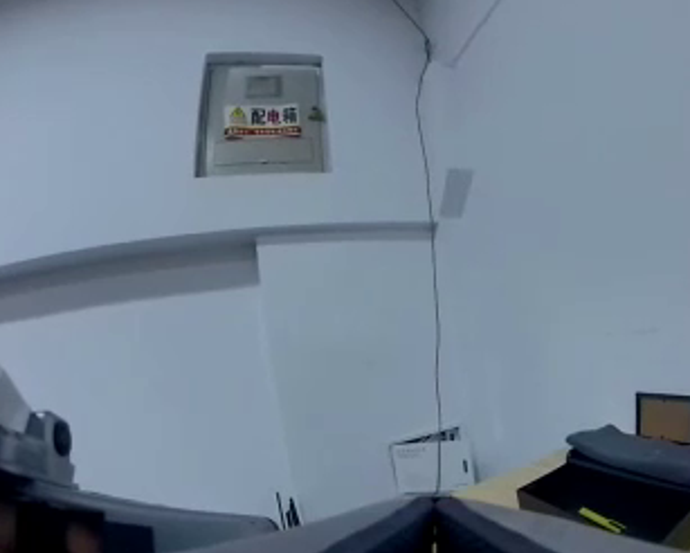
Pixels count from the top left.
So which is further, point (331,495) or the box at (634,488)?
Point (331,495).
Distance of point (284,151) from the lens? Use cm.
125.8 cm.
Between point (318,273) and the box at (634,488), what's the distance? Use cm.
105.1 cm.
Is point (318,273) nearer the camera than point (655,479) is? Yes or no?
No.
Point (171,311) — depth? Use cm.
116.1 cm.
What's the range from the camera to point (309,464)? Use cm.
103.5 cm.
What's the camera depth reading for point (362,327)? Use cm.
116.7 cm.
